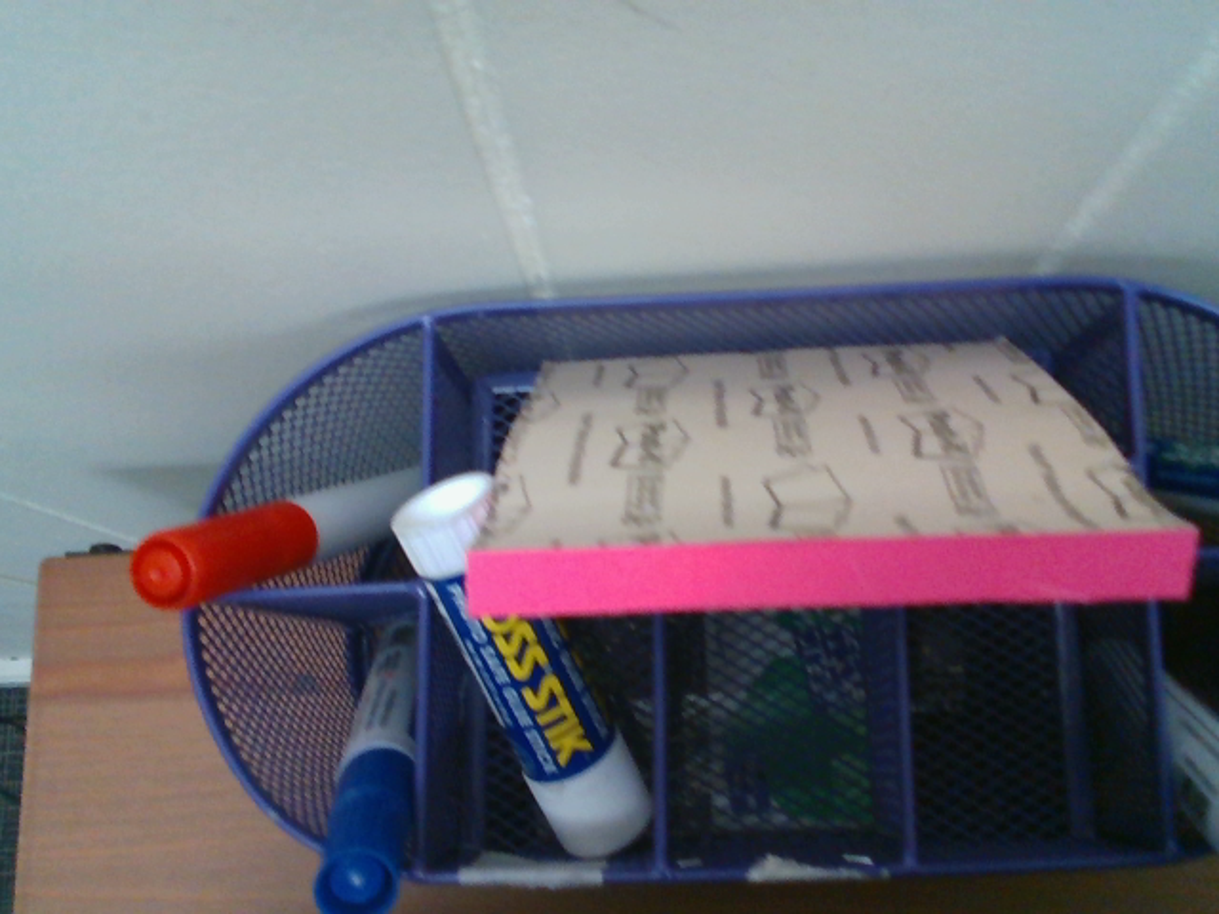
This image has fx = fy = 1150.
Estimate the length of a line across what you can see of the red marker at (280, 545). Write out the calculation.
Physical size ~ 1.5 cm
Edge pixels: (268, 501), (288, 572)
Size in the image = sqrt((288 - 268)**2 + (572 - 501)**2) = 74 px
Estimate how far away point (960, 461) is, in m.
0.19
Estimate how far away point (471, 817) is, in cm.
23.0
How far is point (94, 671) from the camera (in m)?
0.32
